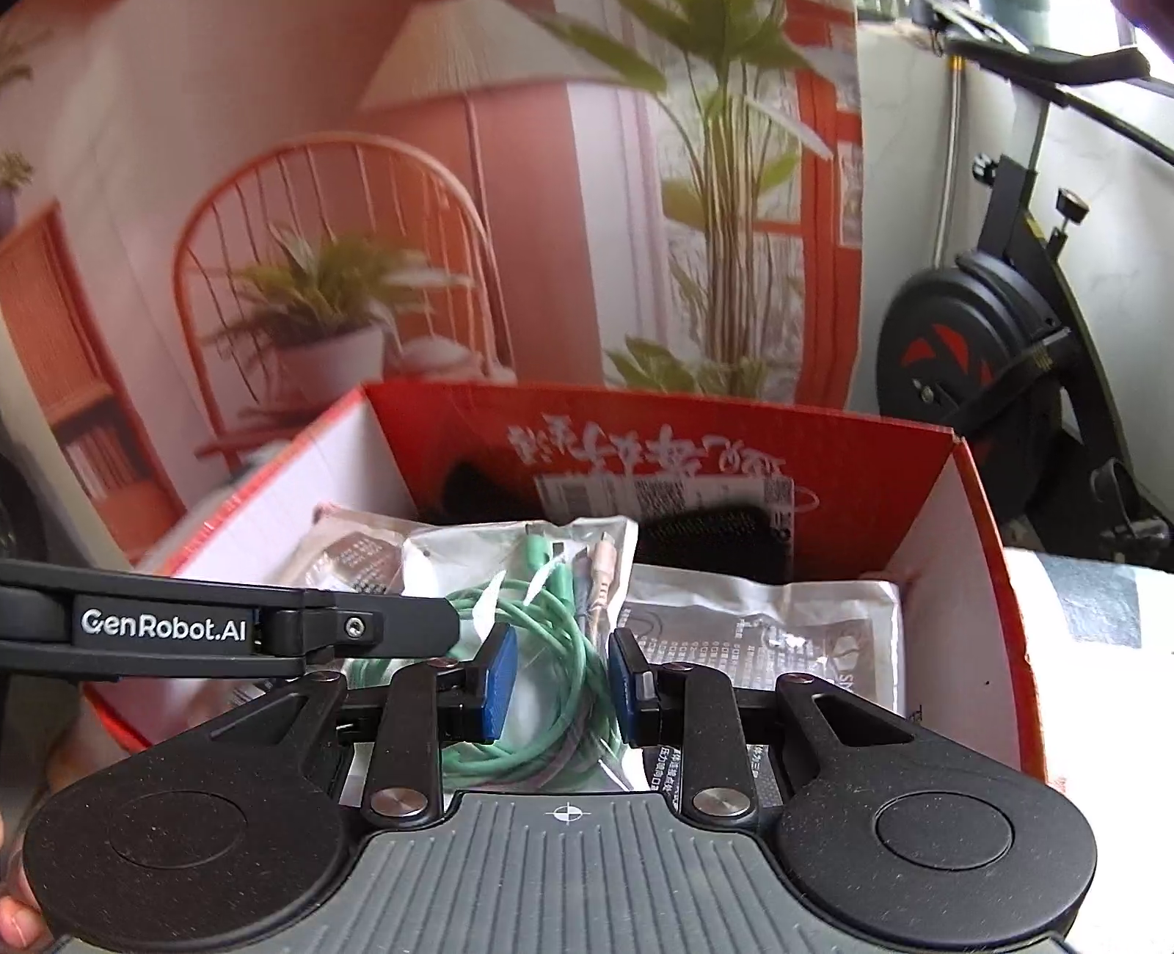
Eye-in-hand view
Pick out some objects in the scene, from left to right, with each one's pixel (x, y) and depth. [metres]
silver plastic packet: [358, 561], 0.233 m
black plastic object: [469, 495], 0.293 m
black plastic object: [740, 541], 0.252 m
black plastic object: [900, 832], 0.044 m
red cardboard box: [903, 503], 0.213 m
black plastic object: [946, 336], 0.739 m

